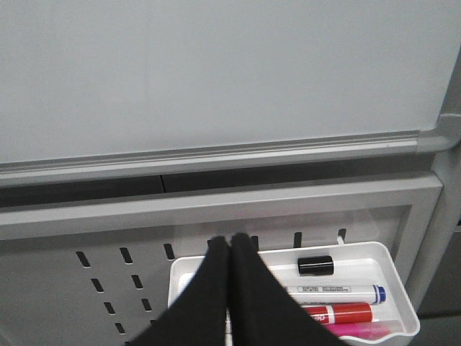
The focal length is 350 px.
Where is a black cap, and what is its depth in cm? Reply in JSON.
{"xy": [316, 266], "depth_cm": 36.2}
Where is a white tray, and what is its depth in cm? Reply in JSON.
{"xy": [389, 263], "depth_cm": 36.2}
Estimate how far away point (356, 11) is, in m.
0.25
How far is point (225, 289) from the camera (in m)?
0.08
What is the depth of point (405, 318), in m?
0.32
